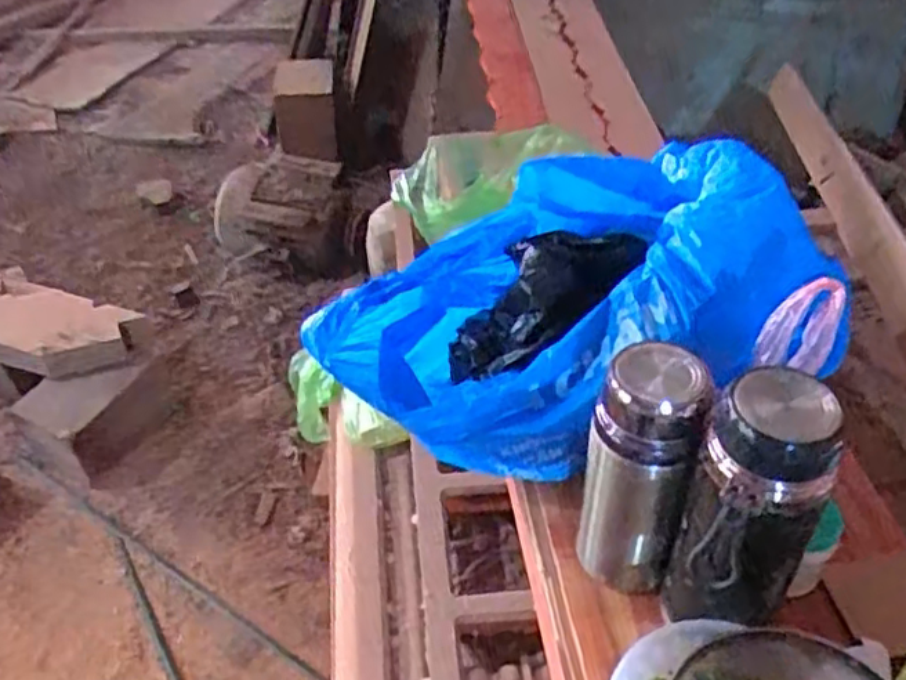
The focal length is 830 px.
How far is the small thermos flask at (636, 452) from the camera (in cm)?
74.6
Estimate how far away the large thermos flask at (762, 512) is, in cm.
65.6
